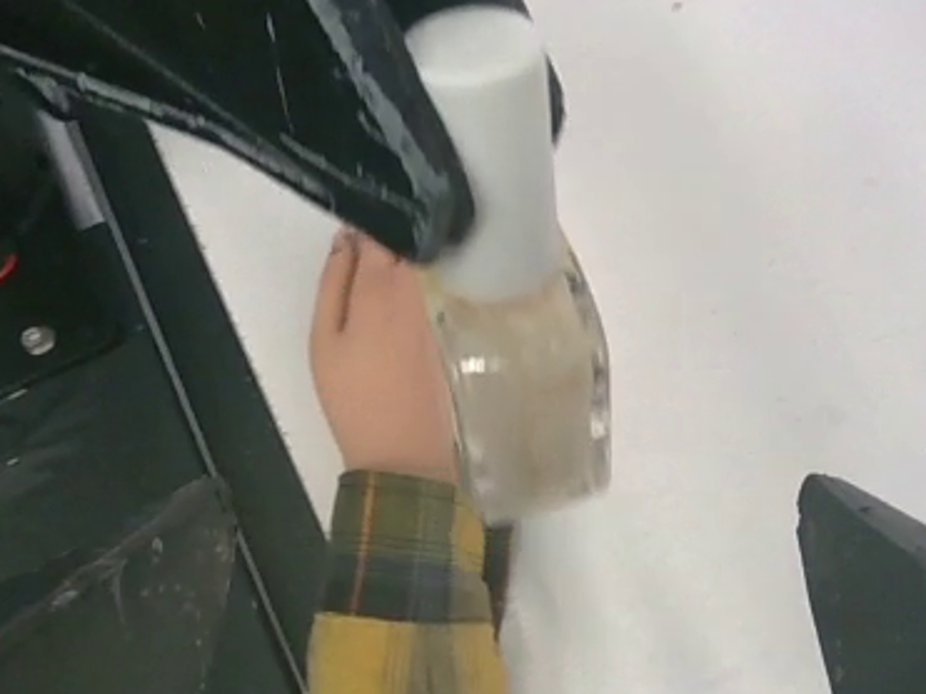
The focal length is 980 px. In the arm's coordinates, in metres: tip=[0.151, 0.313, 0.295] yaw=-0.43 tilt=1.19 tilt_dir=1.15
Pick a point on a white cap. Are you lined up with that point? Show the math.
White cap: at (480, 58)
Where the gripper would land if lowered straight down: (515, 498)
Offset right in the image: about -0.001 m
Offset up in the image: about 0.036 m
Image right, in the arm's axes = (cos(yaw), sin(yaw)) = (cos(-0.43), sin(-0.43)) = (0.909, -0.417)
Image up, in the arm's axes = (-sin(yaw), cos(yaw)) = (0.417, 0.909)
Move = offset right * image right + offset up * image up = -0.001 * (0.909, -0.417) + 0.036 * (0.417, 0.909) = (0.014, 0.033) m
Target = tip + move = (0.151, 0.313) + (0.014, 0.033) = (0.165, 0.346) m
Length of the move = sqrt(0.014^2 + 0.033^2) = 0.036 m
Lined up (within 0.02 m)? 0.036 >= 0.02, so no
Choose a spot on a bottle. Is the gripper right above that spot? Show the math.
Bottle: at (512, 310)
Where the gripper would land if lowered straight down: (515, 498)
Offset right in the image: about 0.001 m
Offset up in the image: about 0.017 m
Image right, in the arm's axes = (cos(yaw), sin(yaw)) = (cos(-0.43), sin(-0.43)) = (0.909, -0.417)
Image up, in the arm's axes = (-sin(yaw), cos(yaw)) = (0.417, 0.909)
Move = offset right * image right + offset up * image up = 0.001 * (0.909, -0.417) + 0.017 * (0.417, 0.909) = (0.008, 0.015) m
Target = tip + move = (0.151, 0.313) + (0.008, 0.015) = (0.159, 0.328) m
Length of the move = sqrt(0.008^2 + 0.015^2) = 0.017 m
Lined up (within 0.02 m)? 0.017 < 0.02, so yes
